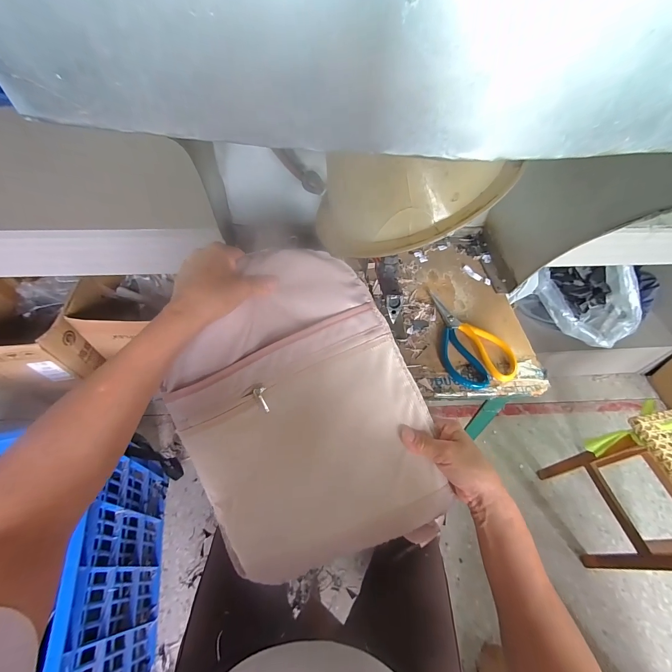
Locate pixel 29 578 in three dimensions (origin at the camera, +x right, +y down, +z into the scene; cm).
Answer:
(-20.1, 15.9, 20.2)

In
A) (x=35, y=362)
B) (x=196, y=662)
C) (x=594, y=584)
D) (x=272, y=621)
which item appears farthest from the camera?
(x=594, y=584)

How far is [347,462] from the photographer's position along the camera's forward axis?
1.191ft

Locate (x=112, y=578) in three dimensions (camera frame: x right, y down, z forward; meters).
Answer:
(-0.509, 0.552, 0.704)

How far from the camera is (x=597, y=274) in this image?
1.005m

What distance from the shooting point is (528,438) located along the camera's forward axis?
1227 millimetres

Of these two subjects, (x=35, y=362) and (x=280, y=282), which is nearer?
(x=280, y=282)

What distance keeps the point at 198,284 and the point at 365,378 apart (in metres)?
0.204

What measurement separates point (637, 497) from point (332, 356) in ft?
4.644

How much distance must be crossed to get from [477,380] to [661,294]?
137.8 centimetres

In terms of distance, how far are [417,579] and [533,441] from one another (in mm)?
961

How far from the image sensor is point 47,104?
0.142 metres

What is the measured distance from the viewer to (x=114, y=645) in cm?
68.1

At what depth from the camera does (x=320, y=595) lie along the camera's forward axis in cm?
89.4

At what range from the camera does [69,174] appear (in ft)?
3.722

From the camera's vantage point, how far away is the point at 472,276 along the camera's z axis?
1.883ft

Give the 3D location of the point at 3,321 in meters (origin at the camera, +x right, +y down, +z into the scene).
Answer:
(-1.044, -0.047, 0.970)

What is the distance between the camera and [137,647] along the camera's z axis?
788mm

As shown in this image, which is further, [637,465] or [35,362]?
[637,465]

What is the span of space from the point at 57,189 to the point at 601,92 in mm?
1532

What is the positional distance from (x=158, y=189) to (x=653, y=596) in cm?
230.2

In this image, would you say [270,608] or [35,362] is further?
[35,362]

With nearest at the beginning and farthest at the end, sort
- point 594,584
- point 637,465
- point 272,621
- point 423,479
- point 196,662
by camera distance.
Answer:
point 423,479
point 196,662
point 272,621
point 594,584
point 637,465
